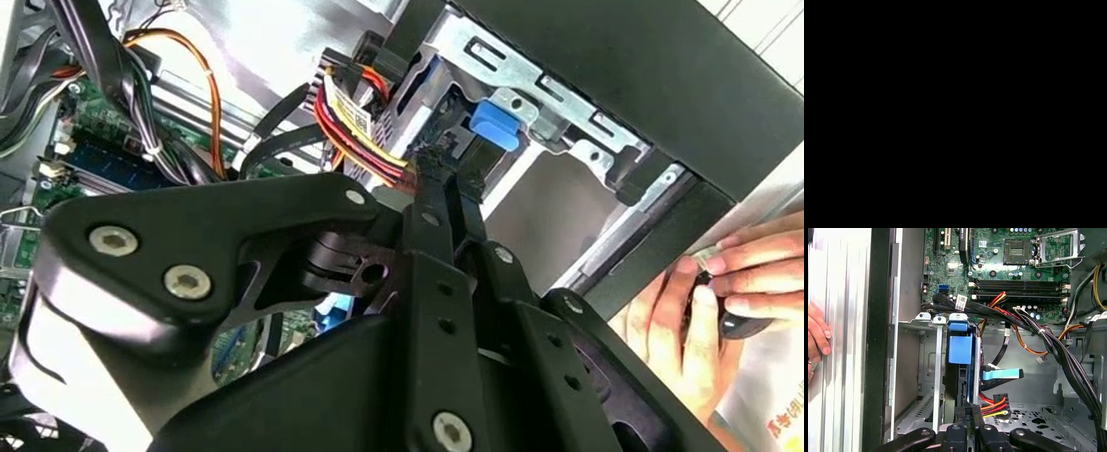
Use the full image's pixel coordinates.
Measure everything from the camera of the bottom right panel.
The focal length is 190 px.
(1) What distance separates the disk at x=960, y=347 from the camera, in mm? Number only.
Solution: 176
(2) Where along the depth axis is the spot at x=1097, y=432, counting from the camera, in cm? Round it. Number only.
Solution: 19
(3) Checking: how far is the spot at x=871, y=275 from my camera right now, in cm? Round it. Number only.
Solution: 17
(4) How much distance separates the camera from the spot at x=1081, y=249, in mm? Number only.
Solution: 275
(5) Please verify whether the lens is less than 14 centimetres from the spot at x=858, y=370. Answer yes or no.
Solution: no
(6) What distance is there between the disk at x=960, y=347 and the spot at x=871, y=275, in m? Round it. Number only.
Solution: 0.10
